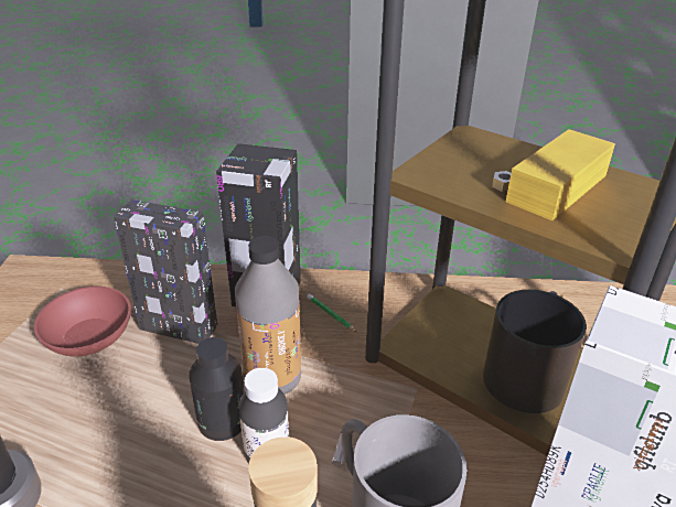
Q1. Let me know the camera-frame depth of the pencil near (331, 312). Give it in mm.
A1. approximately 793 millimetres

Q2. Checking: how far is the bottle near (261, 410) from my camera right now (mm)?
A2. approximately 571 millimetres

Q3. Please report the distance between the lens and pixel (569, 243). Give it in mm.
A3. approximately 513 millimetres

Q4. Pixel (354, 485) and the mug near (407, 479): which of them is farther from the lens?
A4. the mug near (407, 479)

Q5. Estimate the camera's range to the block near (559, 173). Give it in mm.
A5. approximately 535 millimetres

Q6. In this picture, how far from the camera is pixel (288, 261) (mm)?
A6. approximately 767 millimetres

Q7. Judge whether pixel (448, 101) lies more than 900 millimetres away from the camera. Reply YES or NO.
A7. YES

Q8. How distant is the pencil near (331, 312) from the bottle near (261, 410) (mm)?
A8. approximately 240 millimetres

